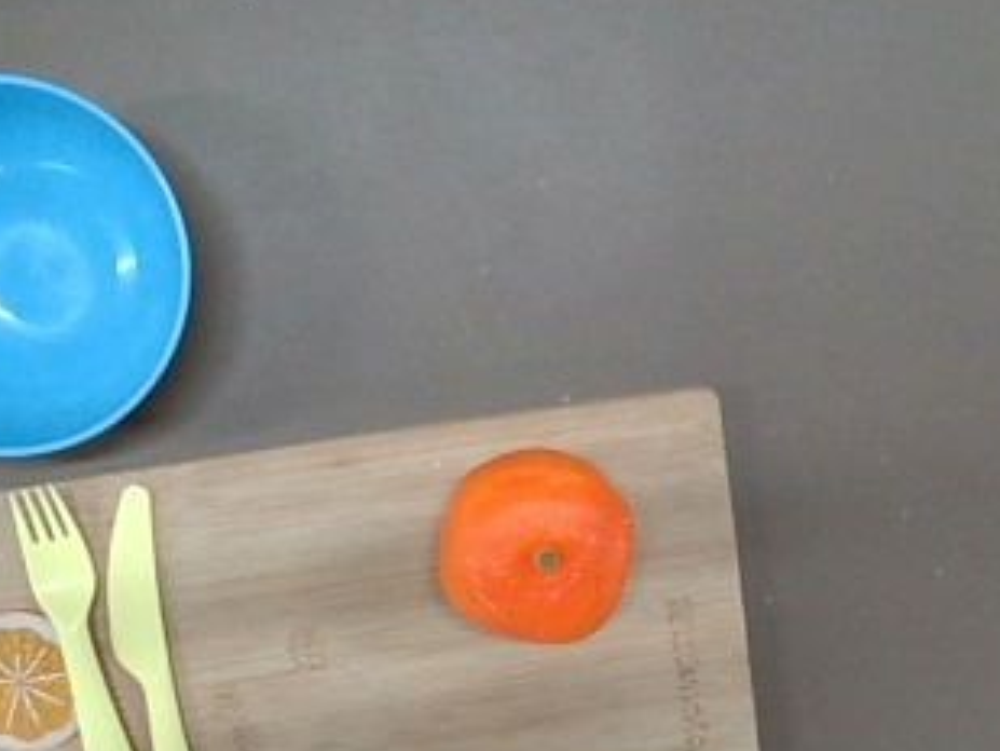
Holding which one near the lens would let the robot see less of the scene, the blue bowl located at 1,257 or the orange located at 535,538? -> the blue bowl
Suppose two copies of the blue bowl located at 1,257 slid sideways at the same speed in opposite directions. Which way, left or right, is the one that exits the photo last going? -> right
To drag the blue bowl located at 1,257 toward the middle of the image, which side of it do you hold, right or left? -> right
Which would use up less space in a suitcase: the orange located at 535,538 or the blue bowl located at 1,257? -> the orange
